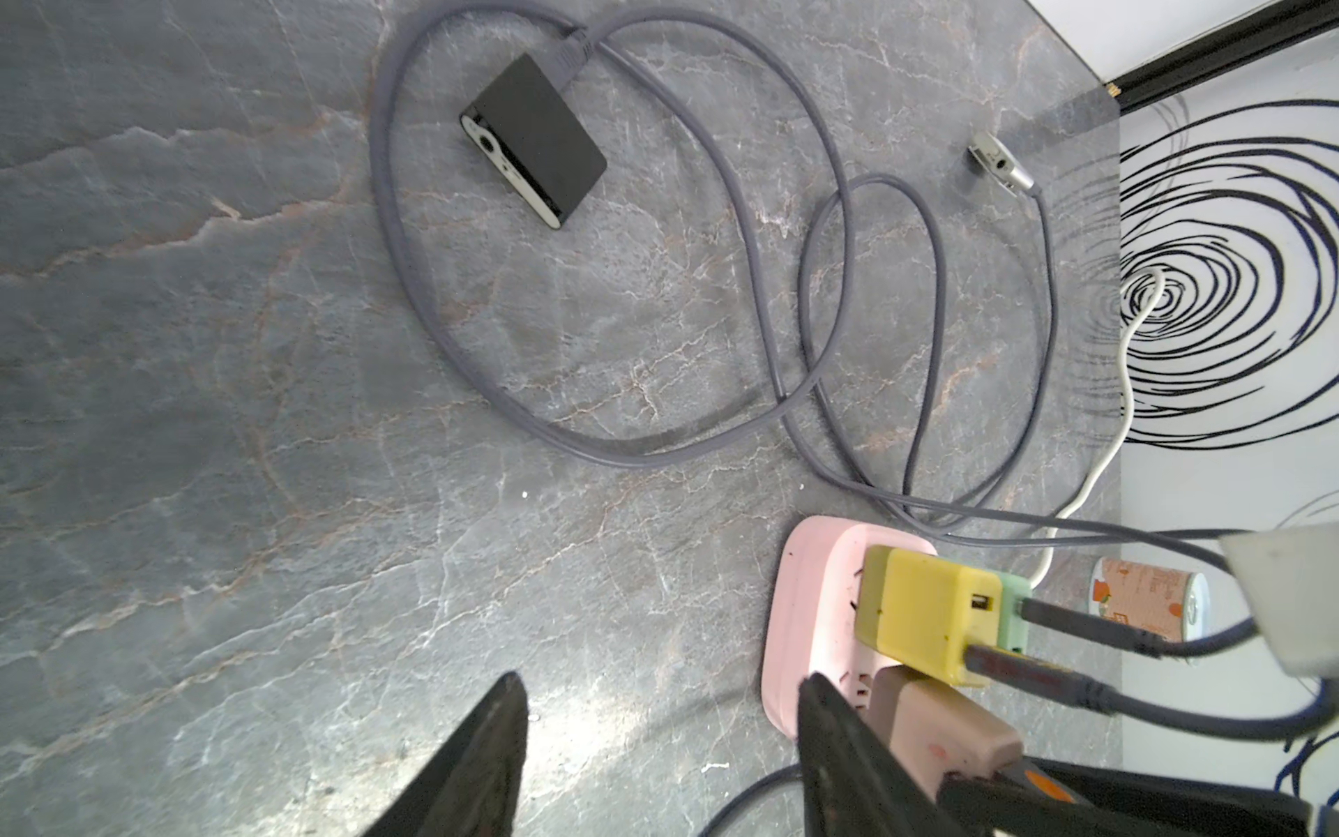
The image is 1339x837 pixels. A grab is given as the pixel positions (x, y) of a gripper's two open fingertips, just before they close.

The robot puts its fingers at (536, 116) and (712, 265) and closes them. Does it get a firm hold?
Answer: No

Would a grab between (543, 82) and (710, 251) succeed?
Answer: No

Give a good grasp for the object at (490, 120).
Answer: [[487, 205], [580, 108]]

